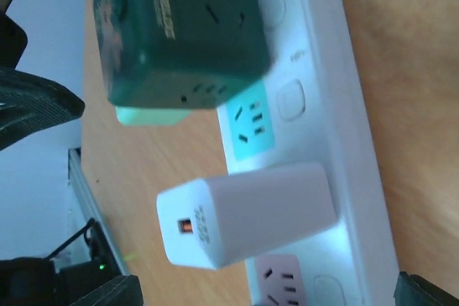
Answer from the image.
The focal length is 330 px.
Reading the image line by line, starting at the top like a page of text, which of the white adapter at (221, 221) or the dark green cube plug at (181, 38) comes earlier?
The dark green cube plug.
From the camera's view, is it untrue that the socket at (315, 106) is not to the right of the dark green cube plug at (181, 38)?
Yes.
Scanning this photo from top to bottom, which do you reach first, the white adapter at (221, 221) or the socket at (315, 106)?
The socket.
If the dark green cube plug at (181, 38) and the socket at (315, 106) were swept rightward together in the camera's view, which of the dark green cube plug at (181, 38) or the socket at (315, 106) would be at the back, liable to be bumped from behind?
The dark green cube plug.
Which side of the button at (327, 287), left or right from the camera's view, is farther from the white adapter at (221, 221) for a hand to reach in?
Right.
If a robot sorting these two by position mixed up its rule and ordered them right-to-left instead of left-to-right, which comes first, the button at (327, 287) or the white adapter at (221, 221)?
The button.
